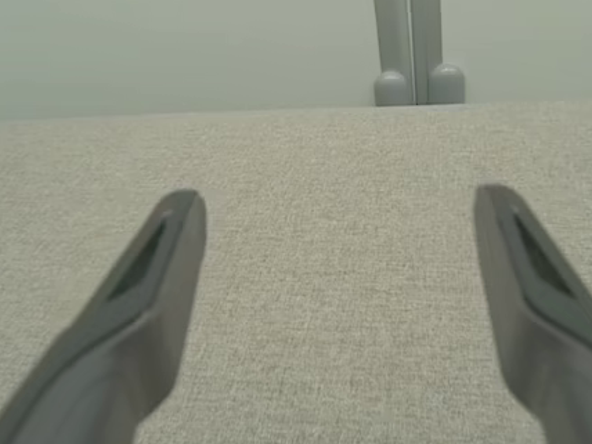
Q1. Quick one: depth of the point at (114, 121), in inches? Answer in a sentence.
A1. In this image, the depth of the point at (114, 121) is roughly 18.8 in.

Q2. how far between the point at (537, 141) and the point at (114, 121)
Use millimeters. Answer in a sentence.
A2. The point at (114, 121) lies at a distance from the point at (537, 141) of about 283 mm.

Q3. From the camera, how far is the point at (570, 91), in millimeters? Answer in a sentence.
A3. The depth of the point at (570, 91) is 730 mm.

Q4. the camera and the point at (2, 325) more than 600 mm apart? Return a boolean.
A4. false

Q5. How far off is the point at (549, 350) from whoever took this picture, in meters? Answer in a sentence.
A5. The estimated depth of the point at (549, 350) from the camera is 0.083 m.

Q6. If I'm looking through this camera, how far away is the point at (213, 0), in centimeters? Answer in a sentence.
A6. The estimated depth of the point at (213, 0) from the camera is 72.9 cm.

